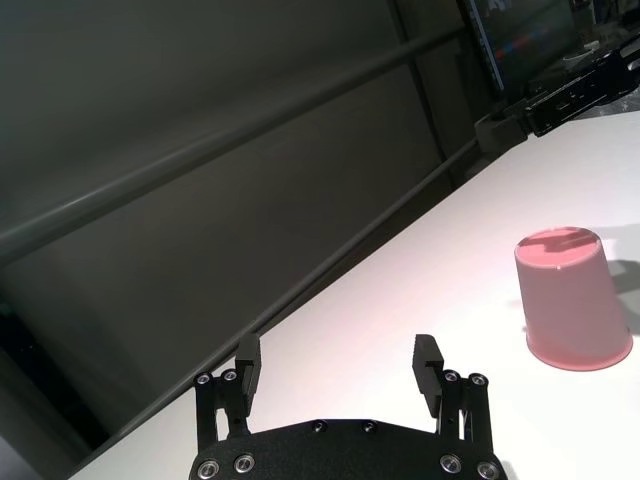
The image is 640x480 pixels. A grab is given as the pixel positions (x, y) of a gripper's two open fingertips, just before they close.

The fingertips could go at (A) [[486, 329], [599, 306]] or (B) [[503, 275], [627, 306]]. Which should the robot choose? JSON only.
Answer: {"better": "B", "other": "slips"}

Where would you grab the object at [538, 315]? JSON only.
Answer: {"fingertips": [[505, 290], [633, 276]]}

